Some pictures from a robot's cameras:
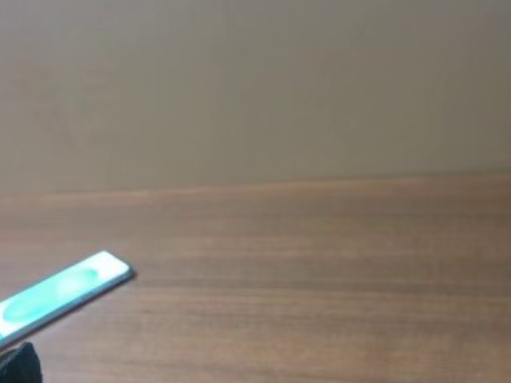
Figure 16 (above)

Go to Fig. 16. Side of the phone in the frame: left.
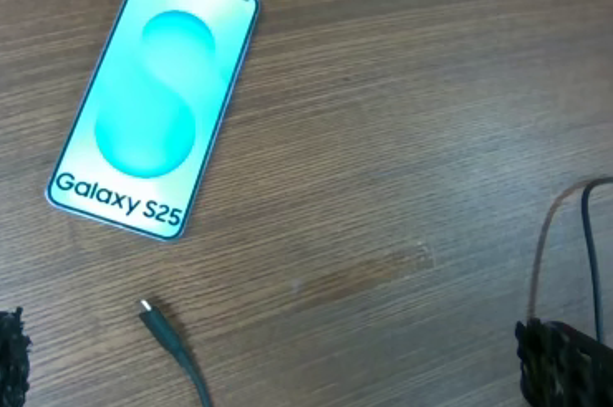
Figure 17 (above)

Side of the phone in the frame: left.
